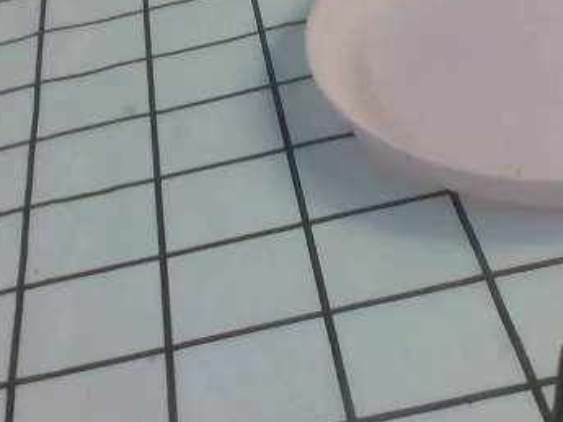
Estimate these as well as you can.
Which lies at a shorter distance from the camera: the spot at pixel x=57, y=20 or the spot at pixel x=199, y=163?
The spot at pixel x=199, y=163.

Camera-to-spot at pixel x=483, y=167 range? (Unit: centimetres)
31.4 centimeters.

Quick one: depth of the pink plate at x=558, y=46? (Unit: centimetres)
35.2 centimeters.

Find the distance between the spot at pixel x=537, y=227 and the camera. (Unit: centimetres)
29.4 centimeters.

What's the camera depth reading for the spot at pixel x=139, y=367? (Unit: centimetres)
28.5 centimeters.

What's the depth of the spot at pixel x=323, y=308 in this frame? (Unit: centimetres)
28.7 centimeters.

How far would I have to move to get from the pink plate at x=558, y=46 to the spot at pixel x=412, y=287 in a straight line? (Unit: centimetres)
12.0 centimeters.

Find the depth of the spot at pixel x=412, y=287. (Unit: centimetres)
28.6 centimeters.

